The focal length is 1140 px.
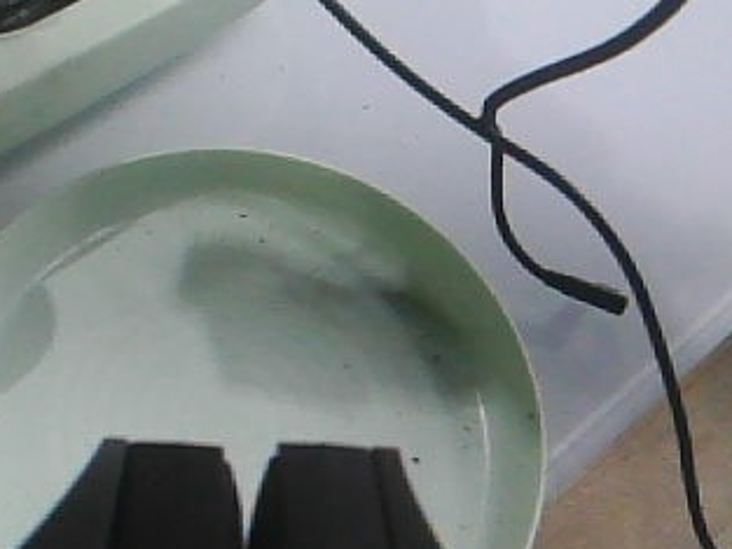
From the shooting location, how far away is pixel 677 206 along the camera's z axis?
44.0 centimetres

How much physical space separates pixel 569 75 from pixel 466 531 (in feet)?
0.649

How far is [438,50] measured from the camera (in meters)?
0.454

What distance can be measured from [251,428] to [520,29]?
0.689ft

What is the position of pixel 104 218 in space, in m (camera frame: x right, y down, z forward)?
(-0.086, -0.019, 0.372)

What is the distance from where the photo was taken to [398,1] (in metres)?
0.463

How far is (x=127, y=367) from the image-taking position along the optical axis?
353 millimetres

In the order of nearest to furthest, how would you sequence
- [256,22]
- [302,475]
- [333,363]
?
[302,475] → [333,363] → [256,22]

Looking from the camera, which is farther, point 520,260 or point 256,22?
point 256,22

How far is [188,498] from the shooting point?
102 millimetres

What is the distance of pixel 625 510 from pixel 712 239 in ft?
2.999

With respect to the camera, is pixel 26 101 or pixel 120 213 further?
pixel 120 213

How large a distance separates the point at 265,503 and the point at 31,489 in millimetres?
240

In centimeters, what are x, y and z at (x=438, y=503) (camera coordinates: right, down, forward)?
(2.2, 6.9, 35.3)

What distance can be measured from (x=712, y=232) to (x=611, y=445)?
9.8cm

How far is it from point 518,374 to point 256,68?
156 mm

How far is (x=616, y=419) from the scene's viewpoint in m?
0.390

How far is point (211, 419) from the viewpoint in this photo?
0.351 m

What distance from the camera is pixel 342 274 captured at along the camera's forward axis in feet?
1.270

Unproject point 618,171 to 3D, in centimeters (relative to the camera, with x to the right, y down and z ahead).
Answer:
(9.4, -3.9, 44.2)

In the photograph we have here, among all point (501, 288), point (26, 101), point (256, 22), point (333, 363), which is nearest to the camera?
point (26, 101)

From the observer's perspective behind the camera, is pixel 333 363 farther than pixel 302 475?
Yes

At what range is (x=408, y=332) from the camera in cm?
38.1
